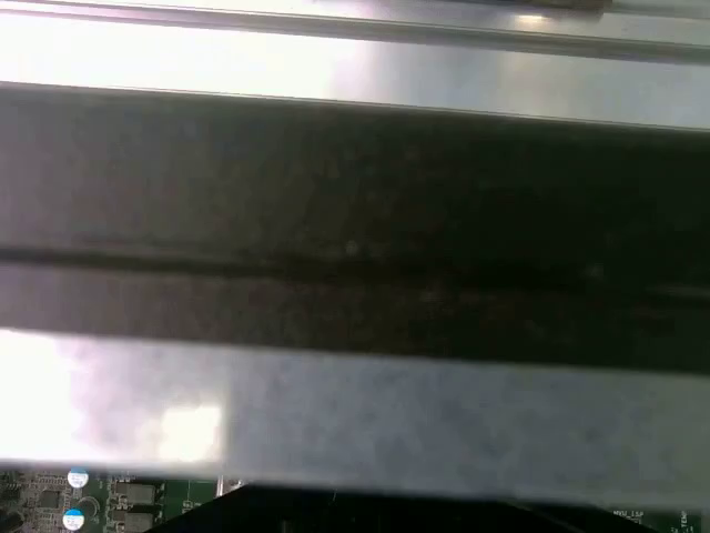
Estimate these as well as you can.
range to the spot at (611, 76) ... 8.1 inches
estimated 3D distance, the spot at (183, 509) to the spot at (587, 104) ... 9.6 inches
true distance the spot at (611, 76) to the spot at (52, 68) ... 10.2 inches
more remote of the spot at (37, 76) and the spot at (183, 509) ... The spot at (37, 76)
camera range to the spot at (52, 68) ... 7.9 inches
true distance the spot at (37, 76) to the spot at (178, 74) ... 2.5 inches
